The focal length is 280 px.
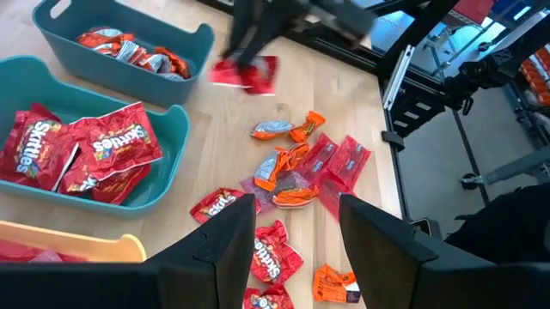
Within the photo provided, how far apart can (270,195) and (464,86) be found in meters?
0.669

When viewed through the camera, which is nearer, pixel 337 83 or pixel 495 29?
pixel 337 83

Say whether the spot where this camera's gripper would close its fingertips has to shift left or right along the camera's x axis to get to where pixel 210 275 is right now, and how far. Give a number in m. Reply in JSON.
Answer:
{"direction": "left", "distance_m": 0.024}

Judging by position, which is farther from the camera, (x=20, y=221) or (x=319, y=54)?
(x=319, y=54)

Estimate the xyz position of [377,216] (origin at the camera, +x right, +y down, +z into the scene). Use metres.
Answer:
(0.030, 0.018, 0.082)

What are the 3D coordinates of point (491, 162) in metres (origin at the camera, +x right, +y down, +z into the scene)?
(1.786, 0.044, 2.304)

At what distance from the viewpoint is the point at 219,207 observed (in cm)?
36.9

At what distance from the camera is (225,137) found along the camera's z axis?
0.445m

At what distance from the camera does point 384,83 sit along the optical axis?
0.711 m

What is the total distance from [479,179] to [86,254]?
7.595 ft

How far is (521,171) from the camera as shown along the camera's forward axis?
1914mm

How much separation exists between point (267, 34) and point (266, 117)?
0.259m

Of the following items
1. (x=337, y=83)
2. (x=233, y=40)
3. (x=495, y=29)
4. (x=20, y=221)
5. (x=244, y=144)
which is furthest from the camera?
(x=495, y=29)

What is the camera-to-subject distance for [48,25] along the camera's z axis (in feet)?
1.140

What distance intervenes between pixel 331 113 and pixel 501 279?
552 millimetres

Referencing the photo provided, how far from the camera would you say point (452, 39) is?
287.1cm

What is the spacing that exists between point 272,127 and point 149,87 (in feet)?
0.654

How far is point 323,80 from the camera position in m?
0.621

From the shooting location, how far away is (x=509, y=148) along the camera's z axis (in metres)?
2.554

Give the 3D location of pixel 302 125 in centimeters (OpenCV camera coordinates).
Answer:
(4.5, -5.8, 50.8)

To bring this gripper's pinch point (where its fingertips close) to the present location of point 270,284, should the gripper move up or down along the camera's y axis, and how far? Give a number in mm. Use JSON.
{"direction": "down", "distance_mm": 146}

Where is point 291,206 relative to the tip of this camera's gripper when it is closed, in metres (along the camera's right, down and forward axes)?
(0.011, 0.055, 0.311)

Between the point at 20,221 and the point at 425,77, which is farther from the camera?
the point at 425,77

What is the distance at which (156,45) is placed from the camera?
1.514 feet

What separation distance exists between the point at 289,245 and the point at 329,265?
0.233ft

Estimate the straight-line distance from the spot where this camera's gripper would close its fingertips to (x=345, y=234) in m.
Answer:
0.019

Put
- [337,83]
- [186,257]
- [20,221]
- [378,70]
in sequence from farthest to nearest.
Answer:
1. [378,70]
2. [337,83]
3. [20,221]
4. [186,257]
